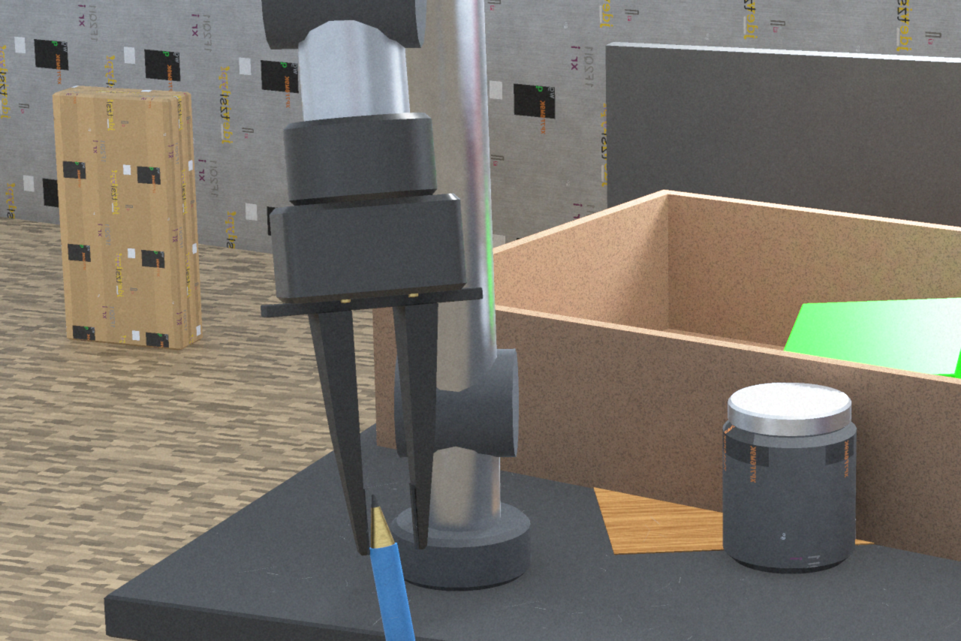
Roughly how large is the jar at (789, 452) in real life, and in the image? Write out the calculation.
Physical span ≈ 12.8 cm
Edge pixels: (789, 383), (789, 573)
Span in pixels = 573 − 383 = 190 px
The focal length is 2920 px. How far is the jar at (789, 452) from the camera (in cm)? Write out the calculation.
Distance = focal length × physical span / span in pixels = 2920 × 12.8 / 190 = 196.7 cm
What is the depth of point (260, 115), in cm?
602.1
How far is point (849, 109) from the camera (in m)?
2.586
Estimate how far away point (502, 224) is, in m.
5.751
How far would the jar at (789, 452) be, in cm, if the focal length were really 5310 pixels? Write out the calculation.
Distance = focal length × physical span / span in pixels = 5310 × 12.8 / 190 = 357.7 cm
